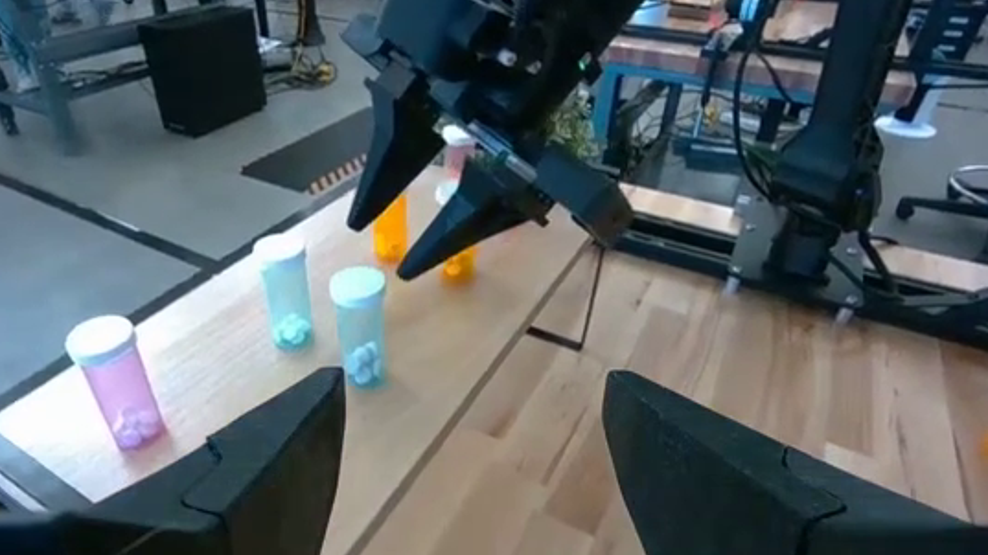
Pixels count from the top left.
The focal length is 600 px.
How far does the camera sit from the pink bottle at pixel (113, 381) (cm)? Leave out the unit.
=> 25
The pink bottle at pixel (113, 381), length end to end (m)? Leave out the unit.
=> 0.06
